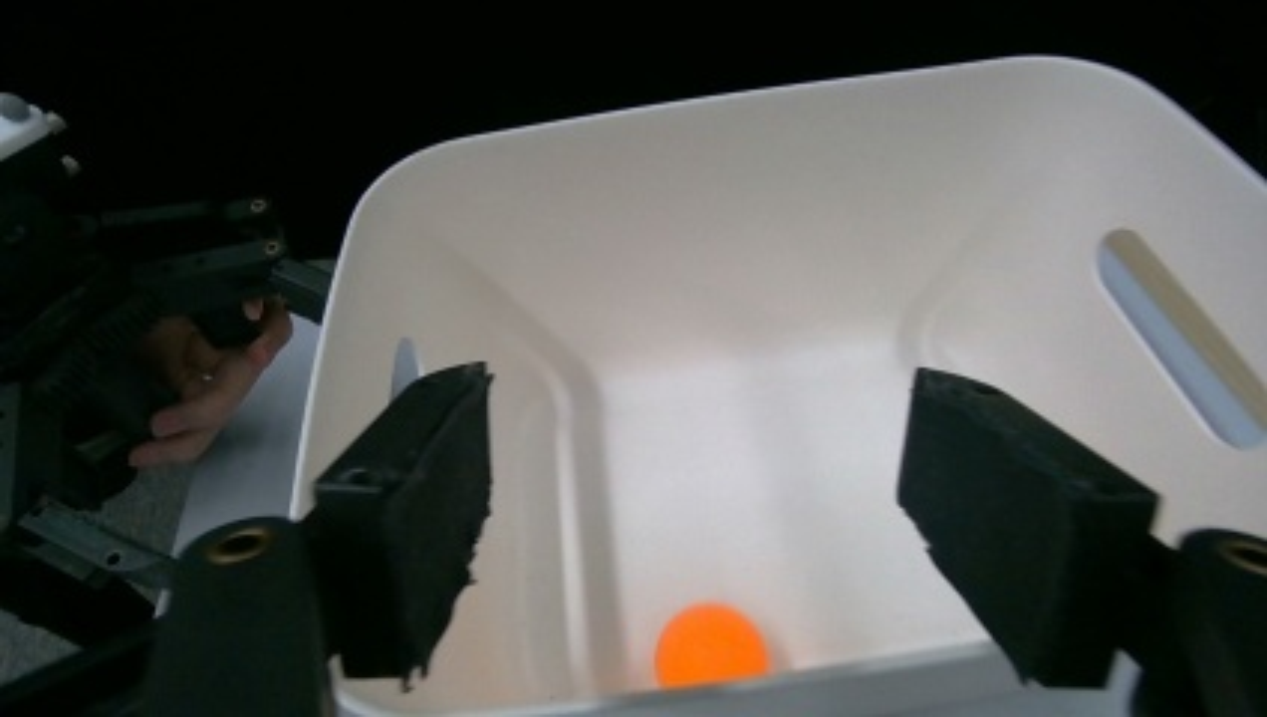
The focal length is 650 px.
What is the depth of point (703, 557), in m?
0.27
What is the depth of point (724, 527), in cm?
28.0
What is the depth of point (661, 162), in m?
0.24
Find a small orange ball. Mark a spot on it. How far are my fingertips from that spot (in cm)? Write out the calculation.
Where the fingertips would meet: at (683, 408), depth: about 11.2 cm
Small orange ball: at (709, 649), depth: about 23.2 cm
Forward = object depth - fingertip depth = 23.2 - 11.2 = 12.0 cm
Right of the fingertips: about 1.9 cm
Down from the fingertips: about 9.6 cm
Total distance = sqrt(forward^2 + right^2 + down^2) = sqrt(12.0^2 + 1.9^2 + 9.6^2) = 15.5 cm
